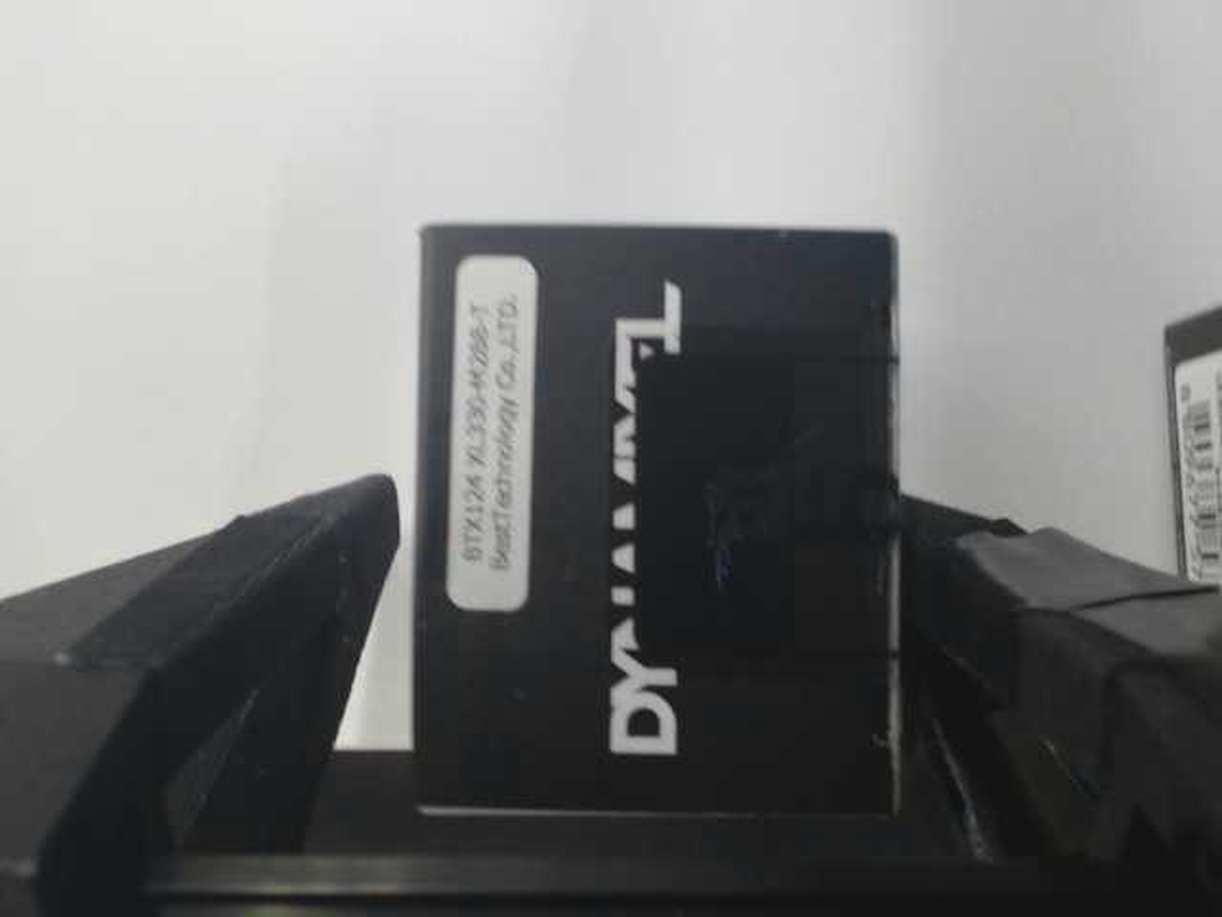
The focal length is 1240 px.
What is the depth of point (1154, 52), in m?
0.183
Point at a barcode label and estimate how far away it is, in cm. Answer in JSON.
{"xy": [1198, 377], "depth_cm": 17.2}
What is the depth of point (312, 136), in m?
0.181
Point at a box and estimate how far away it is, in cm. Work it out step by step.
Location: (659, 491)
Edges: (656, 813), (661, 230)
Apparent size = sqrt((661 - 656)**2 + (813 - 230)**2) = 583 px
Physical size ~ 5.7 cm
Distance = focal length * physical size / apparent size = 1240 * 5.7 / 583 = 12.1 cm
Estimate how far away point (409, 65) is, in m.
0.182
